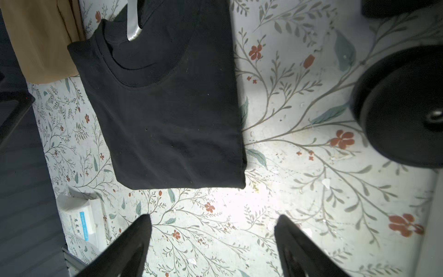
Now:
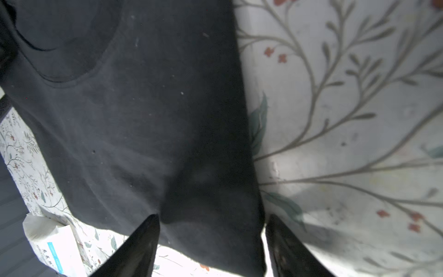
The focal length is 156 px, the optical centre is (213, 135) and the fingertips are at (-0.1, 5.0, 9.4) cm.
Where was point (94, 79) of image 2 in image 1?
[159, 86]
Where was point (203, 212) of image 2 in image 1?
[213, 156]
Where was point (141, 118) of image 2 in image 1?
[184, 107]
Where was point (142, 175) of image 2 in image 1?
[179, 140]
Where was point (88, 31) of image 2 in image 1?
[160, 62]
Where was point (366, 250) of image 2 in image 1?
[294, 175]
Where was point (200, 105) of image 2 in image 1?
[216, 100]
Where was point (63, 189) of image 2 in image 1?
[115, 158]
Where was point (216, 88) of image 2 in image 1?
[224, 93]
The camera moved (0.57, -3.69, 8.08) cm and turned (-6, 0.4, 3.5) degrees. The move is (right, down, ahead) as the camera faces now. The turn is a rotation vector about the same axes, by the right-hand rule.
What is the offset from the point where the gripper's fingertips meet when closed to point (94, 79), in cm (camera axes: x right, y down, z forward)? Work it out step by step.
Same point in image 1: (159, 86)
Lens distortion: small
With the camera's turn undone = (159, 86) rotated by (6, -0.4, -3.5) degrees = (152, 71)
Disparity in x = 152 − 94 = 58 px
Pixels from centre = 152 − 213 = -61 px
Depth = (focal length × move right − pixels from centre × move ahead) ÷ disparity = (156 × 0.57 − (-61) × 8.08) ÷ 58 = (88.92 − (-492.88)) ÷ 58 = 581.8 ÷ 58 = 10.0 cm
Right of the camera ≈ -7.7 cm
Down from the camera ≈ -3.4 cm
Offset = (right, down, depth) − fingertips = (-7.7, -3.4, 10.0) − (-0.1, 5.0, 9.4) = (-7.6, -8.4, 0.6) cm
Between the fingers? no
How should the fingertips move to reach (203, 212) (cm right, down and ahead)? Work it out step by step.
Same point in image 1: (213, 156)
Lens distortion: small
With the camera's turn undone = (213, 156) rotated by (6, -0.4, -3.5) degrees = (213, 140)
Disparity in y = 140 − 212 = -72 px
Pixels from centre = 140 − 135 = 5 px
Depth = (focal length × move down − pixels from centre × move ahead) ÷ disparity = (156 × (-3.69) − 5 × 8.08) ÷ (-72) = (-575.64 − 40.4) ÷ (-72) = -616.04 ÷ (-72) = 8.6 cm
Right of the camera ≈ -0.6 cm
Down from the camera ≈ 4.0 cm
Offset = (right, down, depth) − fingertips = (-0.6, 4.0, 8.6) − (-0.1, 5.0, 9.4) = (-0.5, -1.0, -0.8) cm
Between the fingers? maybe
